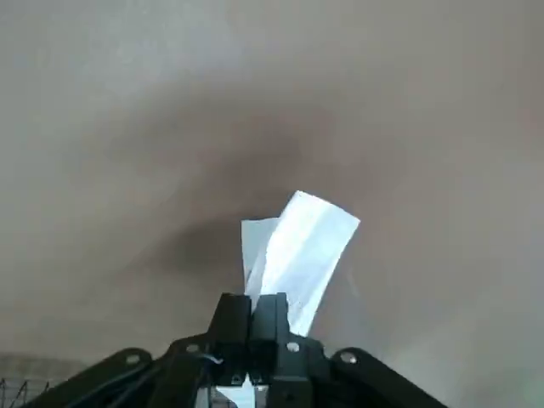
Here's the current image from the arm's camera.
Input: Would the spot at pixel <93, 202> be farther from the viewpoint than the spot at pixel <427, 238>?
Output: no
Input: How far from the camera would you say the spot at pixel <390, 155> is, in cm?
Output: 21.9
Input: How far from the camera would you say the spot at pixel <336, 46> is, in cm?
Output: 18.8
Input: Which one is closer to the lens, the spot at pixel <515, 172> or the spot at pixel <93, 382>, in this image?
Output: spot at pixel <93, 382>
